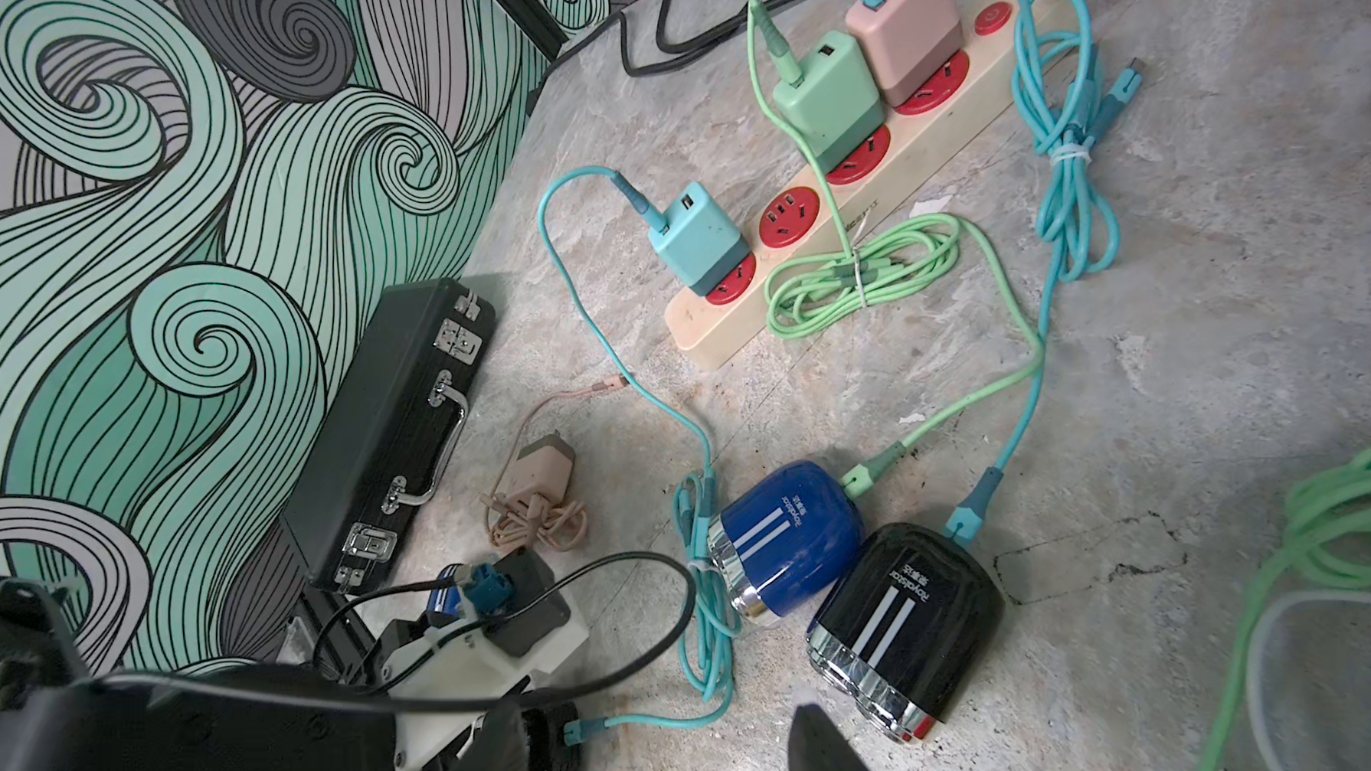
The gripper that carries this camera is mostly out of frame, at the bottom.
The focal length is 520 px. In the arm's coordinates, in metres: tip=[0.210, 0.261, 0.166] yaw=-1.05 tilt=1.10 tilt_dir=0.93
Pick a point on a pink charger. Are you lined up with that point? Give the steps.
Pink charger: at (904, 21)
Going straight down, the gripper lands at: (880, 735)
Offset right in the picture ≈ 0.081 m
Offset up in the picture ≈ 0.275 m
Picture right, in the arm's axes = (cos(yaw), sin(yaw)) = (cos(-1.05), sin(-1.05)) = (0.498, -0.867)
Picture up, in the arm's axes = (-sin(yaw), cos(yaw)) = (0.867, 0.498)
Move = offset right × picture right + offset up × picture up = 0.081 × (0.498, -0.867) + 0.275 × (0.867, 0.498) = (0.279, 0.067) m
New position = tip + move = (0.210, 0.261) + (0.279, 0.067) = (0.489, 0.328) m
Distance to move = √(0.279² + 0.067²) = 0.287 m
Lined up (within 0.02 m)? 0.287 ≥ 0.02, so no
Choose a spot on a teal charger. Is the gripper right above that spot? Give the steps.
Teal charger: at (699, 242)
Going straight down, the gripper lands at: (880, 735)
Offset right in the picture ≈ -0.040 m
Offset up in the picture ≈ 0.227 m
Picture right, in the arm's axes = (cos(yaw), sin(yaw)) = (cos(-1.05), sin(-1.05)) = (0.498, -0.867)
Picture up, in the arm's axes = (-sin(yaw), cos(yaw)) = (0.867, 0.498)
Move = offset right × picture right + offset up × picture up = -0.040 × (0.498, -0.867) + 0.227 × (0.867, 0.498) = (0.177, 0.148) m
New position = tip + move = (0.210, 0.261) + (0.177, 0.148) = (0.387, 0.409) m
Distance to move = √(0.177² + 0.148²) = 0.231 m
Lined up (within 0.02 m)? 0.231 ≥ 0.02, so no
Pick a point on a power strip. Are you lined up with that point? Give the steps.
Power strip: at (965, 95)
Going straight down, the gripper lands at: (880, 735)
Offset right in the picture ≈ 0.095 m
Offset up in the picture ≈ 0.264 m
Picture right, in the arm's axes = (cos(yaw), sin(yaw)) = (cos(-1.05), sin(-1.05)) = (0.498, -0.867)
Picture up, in the arm's axes = (-sin(yaw), cos(yaw)) = (0.867, 0.498)
Move = offset right × picture right + offset up × picture up = 0.095 × (0.498, -0.867) + 0.264 × (0.867, 0.498) = (0.276, 0.049) m
New position = tip + move = (0.210, 0.261) + (0.276, 0.049) = (0.486, 0.310) m
Distance to move = √(0.276² + 0.049²) = 0.280 m
Lined up (within 0.02 m)? 0.280 ≥ 0.02, so no
